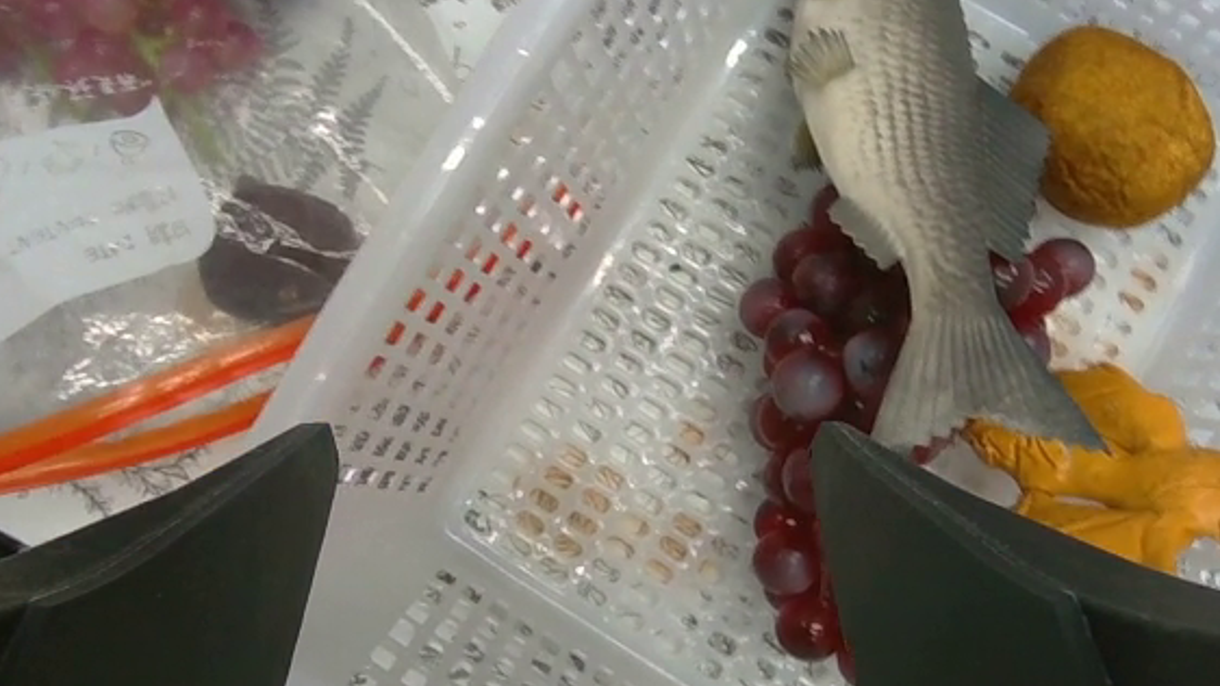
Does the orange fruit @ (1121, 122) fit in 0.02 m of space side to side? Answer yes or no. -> no
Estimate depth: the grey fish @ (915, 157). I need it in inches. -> around 9.6 in
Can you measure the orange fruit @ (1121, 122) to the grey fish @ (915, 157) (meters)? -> around 0.077 m
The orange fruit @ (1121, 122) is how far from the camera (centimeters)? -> around 26.4 cm
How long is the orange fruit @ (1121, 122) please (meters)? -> around 0.067 m
